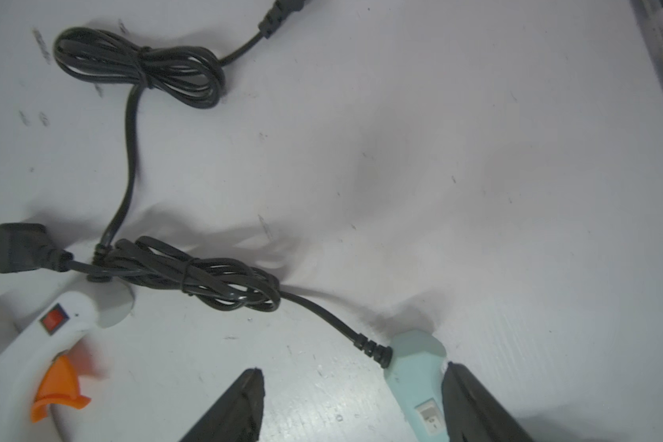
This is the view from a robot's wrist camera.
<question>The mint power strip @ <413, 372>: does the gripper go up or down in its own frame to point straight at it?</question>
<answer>down</answer>
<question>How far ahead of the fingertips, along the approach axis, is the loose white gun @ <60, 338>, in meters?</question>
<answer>0.039 m</answer>
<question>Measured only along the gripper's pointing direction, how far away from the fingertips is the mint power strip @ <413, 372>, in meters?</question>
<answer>0.027 m</answer>
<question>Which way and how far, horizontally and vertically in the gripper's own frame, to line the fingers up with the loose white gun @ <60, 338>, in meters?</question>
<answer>left by 0.151 m, down by 0.030 m</answer>
